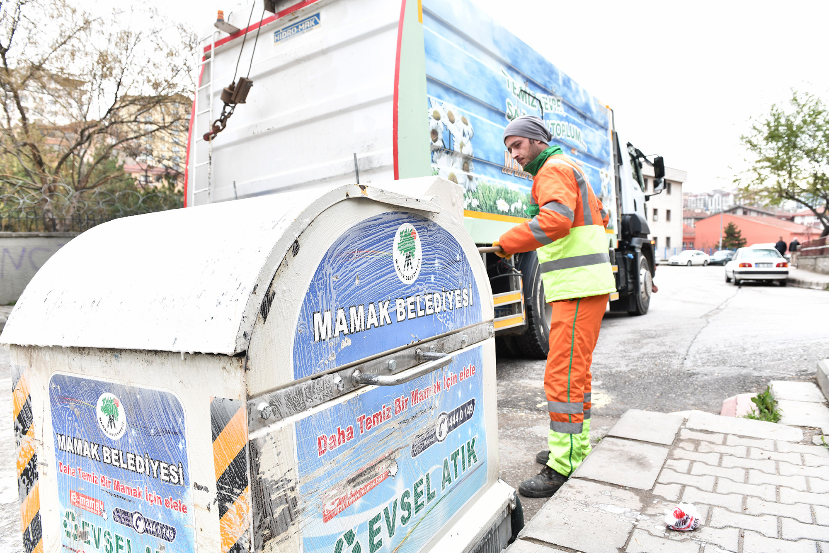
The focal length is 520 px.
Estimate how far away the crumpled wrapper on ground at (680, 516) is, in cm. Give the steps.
Opposite edges: (664, 517), (701, 517)
Physical span ≈ 14.0 cm
Span in pixels = 701 - 664 = 37 px
Depth = focal length · physical span / span in pixels = 520 · 14.0 / 37 = 196.8 cm
